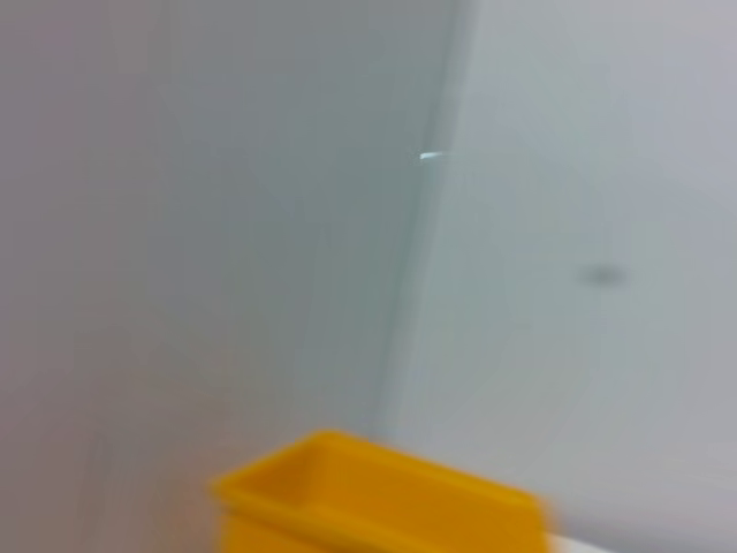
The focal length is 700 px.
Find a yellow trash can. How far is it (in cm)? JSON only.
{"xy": [379, 495], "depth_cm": 53.1}
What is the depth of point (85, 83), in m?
0.372
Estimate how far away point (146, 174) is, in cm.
42.3
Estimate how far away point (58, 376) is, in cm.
39.9
